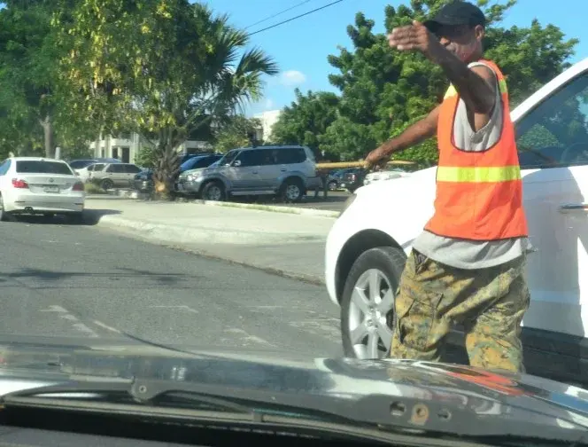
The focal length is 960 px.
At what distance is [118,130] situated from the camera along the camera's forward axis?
24688 mm

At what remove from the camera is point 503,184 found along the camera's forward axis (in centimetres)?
381

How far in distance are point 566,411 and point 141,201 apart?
77.2 ft

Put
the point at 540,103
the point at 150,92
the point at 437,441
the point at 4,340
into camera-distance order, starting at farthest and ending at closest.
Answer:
1. the point at 150,92
2. the point at 540,103
3. the point at 4,340
4. the point at 437,441

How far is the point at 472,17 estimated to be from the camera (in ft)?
12.5

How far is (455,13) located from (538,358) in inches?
64.7

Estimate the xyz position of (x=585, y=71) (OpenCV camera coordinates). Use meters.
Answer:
(1.40, -0.73, 4.60)

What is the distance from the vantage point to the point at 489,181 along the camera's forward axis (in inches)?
150

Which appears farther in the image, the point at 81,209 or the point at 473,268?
the point at 81,209

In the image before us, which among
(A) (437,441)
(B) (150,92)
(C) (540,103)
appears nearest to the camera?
(A) (437,441)

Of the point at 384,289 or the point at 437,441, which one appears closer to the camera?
the point at 437,441

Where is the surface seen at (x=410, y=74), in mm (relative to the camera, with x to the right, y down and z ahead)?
(3956, -5069, 32500)

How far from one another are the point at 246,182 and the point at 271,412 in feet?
87.9

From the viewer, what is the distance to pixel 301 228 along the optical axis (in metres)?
16.8

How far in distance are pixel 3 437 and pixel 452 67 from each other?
7.23ft

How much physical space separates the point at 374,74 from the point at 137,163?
3204 centimetres

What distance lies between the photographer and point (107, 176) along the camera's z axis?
4156 cm

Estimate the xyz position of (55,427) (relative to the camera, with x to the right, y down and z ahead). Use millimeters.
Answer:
(-516, 441, 2068)

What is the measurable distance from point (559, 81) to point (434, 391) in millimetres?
2755

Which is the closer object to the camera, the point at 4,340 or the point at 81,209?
the point at 4,340

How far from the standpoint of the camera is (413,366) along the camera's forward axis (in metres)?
3.02

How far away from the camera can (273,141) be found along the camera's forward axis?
57.6 meters

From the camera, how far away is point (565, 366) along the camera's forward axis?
4254 mm
